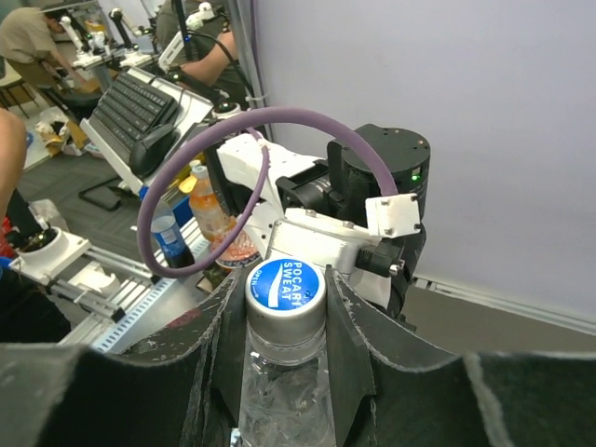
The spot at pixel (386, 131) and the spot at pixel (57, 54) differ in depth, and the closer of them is the spot at pixel (386, 131).
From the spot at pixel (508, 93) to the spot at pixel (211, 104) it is 45.3 centimeters.
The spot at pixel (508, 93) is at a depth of 51.9 centimeters.
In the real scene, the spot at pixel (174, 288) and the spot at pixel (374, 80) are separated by 62.1 centimeters, point to point.
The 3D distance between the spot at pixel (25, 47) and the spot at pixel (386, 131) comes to 358.1 centimeters.
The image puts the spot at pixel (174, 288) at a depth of 85.3 centimeters.
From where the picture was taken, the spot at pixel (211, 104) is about 60.0 centimeters away.
